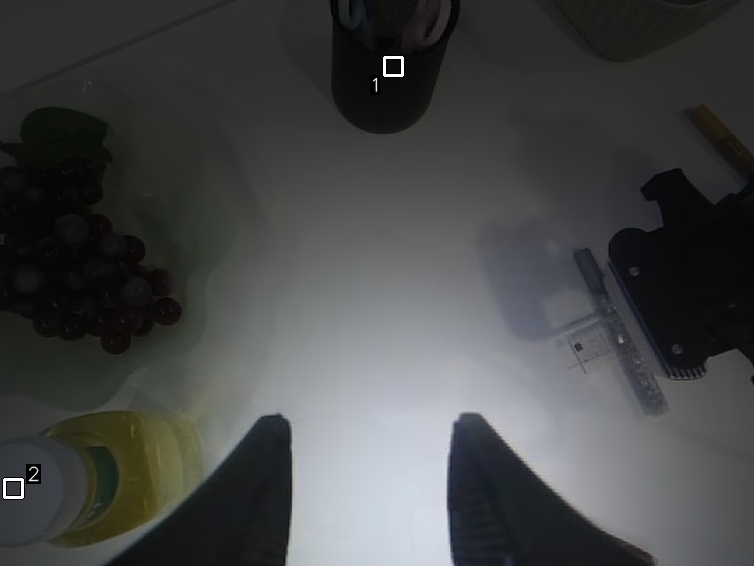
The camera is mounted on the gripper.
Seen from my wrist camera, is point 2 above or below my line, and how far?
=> down: 8.2 centimeters
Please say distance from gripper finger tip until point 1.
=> 34.0 centimeters
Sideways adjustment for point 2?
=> left: 13.1 centimeters
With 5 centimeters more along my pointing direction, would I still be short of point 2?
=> yes
